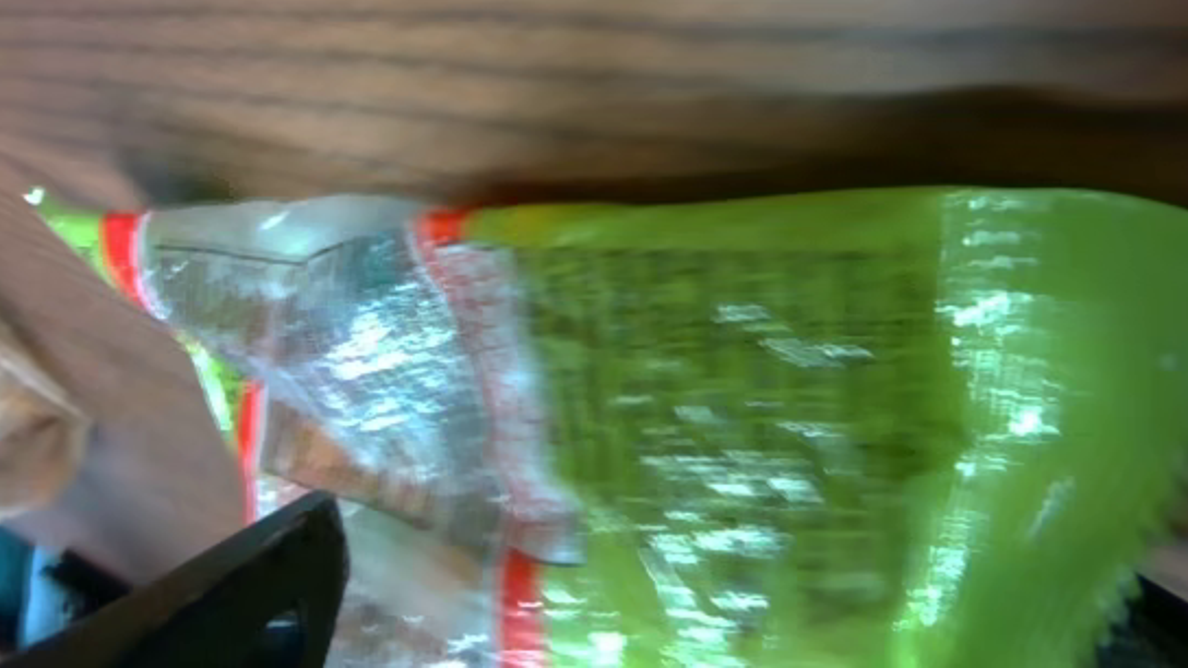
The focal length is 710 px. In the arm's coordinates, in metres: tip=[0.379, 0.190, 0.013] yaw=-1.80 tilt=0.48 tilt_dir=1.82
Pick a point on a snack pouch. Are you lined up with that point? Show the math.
Snack pouch: at (887, 387)
Where the gripper would land: (649, 531)
Gap right in the image: about 0.024 m
Gap up in the image: about 0.031 m
Image right, in the arm's axes = (cos(yaw), sin(yaw)) = (cos(-1.80), sin(-1.80)) = (-0.227, -0.974)
Image up, in the arm's axes = (-sin(yaw), cos(yaw)) = (0.974, -0.227)
Move = gap right * image right + gap up * image up = 0.024 * (-0.227, -0.974) + 0.031 * (0.974, -0.227) = (0.025, -0.030) m
Goal = tip + move = (0.379, 0.190) + (0.025, -0.030) = (0.404, 0.160) m
Length of the move = sqrt(0.025^2 + (-0.030)^2) = 0.039 m
Lined up (within 0.02 m)? 0.039 >= 0.02, so no
